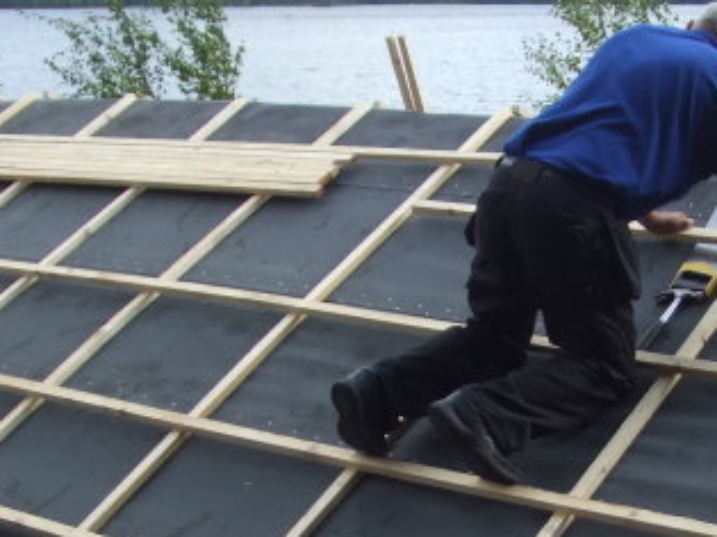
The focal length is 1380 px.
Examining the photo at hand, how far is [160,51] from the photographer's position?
2383cm

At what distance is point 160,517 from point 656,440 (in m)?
1.69

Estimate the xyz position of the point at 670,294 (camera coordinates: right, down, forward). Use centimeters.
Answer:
(107, 9, 464)

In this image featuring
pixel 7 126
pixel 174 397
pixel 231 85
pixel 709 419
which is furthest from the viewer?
pixel 231 85

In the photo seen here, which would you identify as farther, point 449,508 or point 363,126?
point 363,126

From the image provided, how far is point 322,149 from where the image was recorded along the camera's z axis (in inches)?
260

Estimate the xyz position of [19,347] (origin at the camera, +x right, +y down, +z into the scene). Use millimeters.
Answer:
(-1431, 339, 5990)

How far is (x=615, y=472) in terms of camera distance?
4050 millimetres

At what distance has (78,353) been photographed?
571 cm

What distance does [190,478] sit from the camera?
15.7 feet

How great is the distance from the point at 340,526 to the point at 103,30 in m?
21.2

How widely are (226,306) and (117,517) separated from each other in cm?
124

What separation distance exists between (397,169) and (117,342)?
1464 millimetres

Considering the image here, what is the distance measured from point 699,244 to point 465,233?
0.85 metres

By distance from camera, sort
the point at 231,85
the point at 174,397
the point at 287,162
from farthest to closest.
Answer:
the point at 231,85, the point at 287,162, the point at 174,397

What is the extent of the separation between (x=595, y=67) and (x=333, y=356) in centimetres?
144

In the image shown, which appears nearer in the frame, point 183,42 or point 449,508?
point 449,508

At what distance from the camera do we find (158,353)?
219 inches

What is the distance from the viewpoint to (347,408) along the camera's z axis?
4386mm

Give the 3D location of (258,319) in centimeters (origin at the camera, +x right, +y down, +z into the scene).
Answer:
(-40, 21, 555)

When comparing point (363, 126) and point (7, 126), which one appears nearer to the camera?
point (363, 126)

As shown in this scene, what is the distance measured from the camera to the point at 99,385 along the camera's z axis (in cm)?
548

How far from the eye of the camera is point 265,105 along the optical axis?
7.38 meters
